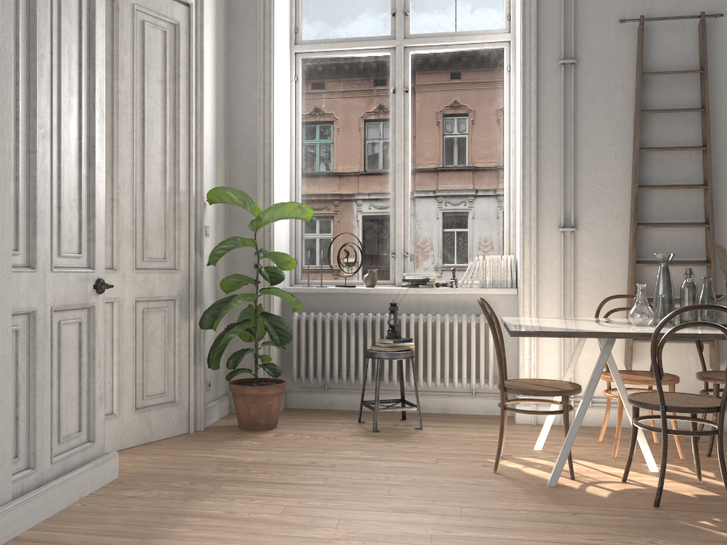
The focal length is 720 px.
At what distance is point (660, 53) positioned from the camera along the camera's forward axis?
16.2 feet

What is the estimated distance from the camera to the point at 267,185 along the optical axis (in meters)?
5.35

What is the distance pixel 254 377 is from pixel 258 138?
5.85 ft

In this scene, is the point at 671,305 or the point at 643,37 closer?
the point at 671,305

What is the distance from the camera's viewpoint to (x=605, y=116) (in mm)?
4997

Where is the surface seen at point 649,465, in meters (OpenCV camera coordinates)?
(1.52, 1.02, 3.85)

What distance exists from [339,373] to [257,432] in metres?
0.93

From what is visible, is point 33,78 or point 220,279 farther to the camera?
point 220,279

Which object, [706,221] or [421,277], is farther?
[421,277]

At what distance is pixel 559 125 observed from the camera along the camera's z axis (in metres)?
5.04

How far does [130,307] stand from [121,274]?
21cm

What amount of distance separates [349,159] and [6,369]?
137 inches

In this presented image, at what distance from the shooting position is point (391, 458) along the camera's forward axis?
13.4 feet

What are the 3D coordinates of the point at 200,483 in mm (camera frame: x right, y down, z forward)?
(-815, 1055, 3573)

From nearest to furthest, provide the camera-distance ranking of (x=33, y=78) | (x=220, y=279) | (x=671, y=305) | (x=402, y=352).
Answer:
(x=33, y=78) < (x=671, y=305) < (x=402, y=352) < (x=220, y=279)

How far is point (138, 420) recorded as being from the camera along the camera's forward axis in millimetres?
4334

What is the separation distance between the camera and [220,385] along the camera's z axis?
206 inches

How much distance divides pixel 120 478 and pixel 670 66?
14.2ft

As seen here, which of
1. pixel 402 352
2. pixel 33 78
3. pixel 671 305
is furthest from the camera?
pixel 402 352

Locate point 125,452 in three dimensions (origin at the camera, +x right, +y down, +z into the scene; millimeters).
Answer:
(-1397, 1055, 4175)

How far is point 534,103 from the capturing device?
198 inches

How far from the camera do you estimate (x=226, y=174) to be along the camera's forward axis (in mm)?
5380

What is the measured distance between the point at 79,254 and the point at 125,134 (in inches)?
43.9
